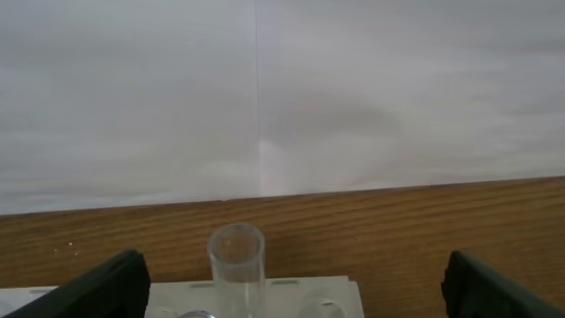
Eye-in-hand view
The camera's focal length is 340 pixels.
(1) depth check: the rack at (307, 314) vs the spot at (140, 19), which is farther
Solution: the spot at (140, 19)
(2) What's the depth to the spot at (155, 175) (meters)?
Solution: approx. 0.288 m
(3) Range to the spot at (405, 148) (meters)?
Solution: approx. 0.298 m
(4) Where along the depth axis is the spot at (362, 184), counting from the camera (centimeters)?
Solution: approx. 31.8 cm
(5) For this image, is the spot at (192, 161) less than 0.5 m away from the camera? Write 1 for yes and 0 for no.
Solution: 1
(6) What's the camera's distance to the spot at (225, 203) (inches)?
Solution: approx. 12.0 in
